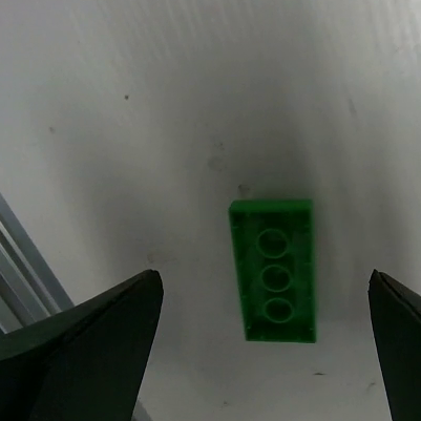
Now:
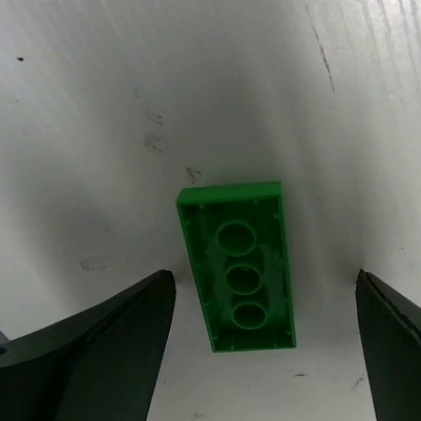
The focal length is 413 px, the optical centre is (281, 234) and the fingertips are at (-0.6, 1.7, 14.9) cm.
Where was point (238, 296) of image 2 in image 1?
[271, 293]
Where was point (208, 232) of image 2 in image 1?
[251, 236]
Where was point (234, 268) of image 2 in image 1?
[269, 268]
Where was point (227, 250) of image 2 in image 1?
[264, 252]
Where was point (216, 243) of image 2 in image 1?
[256, 245]
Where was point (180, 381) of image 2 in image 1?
[214, 367]
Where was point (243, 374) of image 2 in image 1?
[269, 366]
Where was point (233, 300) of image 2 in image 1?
[266, 296]
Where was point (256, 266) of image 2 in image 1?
[287, 268]
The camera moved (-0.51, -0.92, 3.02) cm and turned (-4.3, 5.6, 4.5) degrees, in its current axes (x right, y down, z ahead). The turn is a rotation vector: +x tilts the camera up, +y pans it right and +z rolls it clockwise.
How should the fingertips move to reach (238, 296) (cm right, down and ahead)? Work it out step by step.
In image 1: (271, 293)
Lens distortion: small
Corrected for the turn = (271, 293) rotated by (4.3, -5.6, -4.5) degrees = (234, 264)
Shift in y = 264 - 296 = -32 px
Pixels from centre = 264 - 234 = 30 px
Depth = (focal length * move down - pixels from centre * move ahead) / shift = (413 * (-0.92) - 30 * 3.02) / (-32) = (-379.96 - 90.6) / (-32) = -470.56 / (-32) = 14.7 cm
Right of the camera = (x - centre x) * depth / focal length = (238 - 281) * 14.7 / 413 = -1.5 cm
Down from the camera = (y - centre y) * depth / focal length = (296 - 234) * 14.7 / 413 = 2.2 cm
Offset = (right, down, depth) - fingertips = (-1.5, 2.2, 14.7) - (-0.6, 1.7, 14.9) = (-0.9, 0.5, -0.2) cm
Between the fingers? yes
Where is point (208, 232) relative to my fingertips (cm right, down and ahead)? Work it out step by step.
In image 1: (251, 236)
Lens distortion: small
Corrected for the turn = (251, 236) rotated by (4.3, -5.6, -4.5) degrees = (209, 209)
Shift in y = 209 - 232 = -23 px
Pixels from centre = 209 - 234 = -25 px
Depth = (focal length * move down - pixels from centre * move ahead) / shift = (413 * (-0.92) - (-25) * 3.02) / (-23) = (-379.96 - (-75.5)) / (-23) = -304.46 / (-23) = 13.2 cm
Right of the camera = (x - centre x) * depth / focal length = (208 - 281) * 13.2 / 413 = -2.3 cm
Down from the camera = (y - centre y) * depth / focal length = (232 - 234) * 13.2 / 413 = -0.1 cm
Offset = (right, down, depth) - fingertips = (-2.3, -0.1, 13.2) - (-0.6, 1.7, 14.9) = (-1.7, -1.8, -1.7) cm
Between the fingers? no
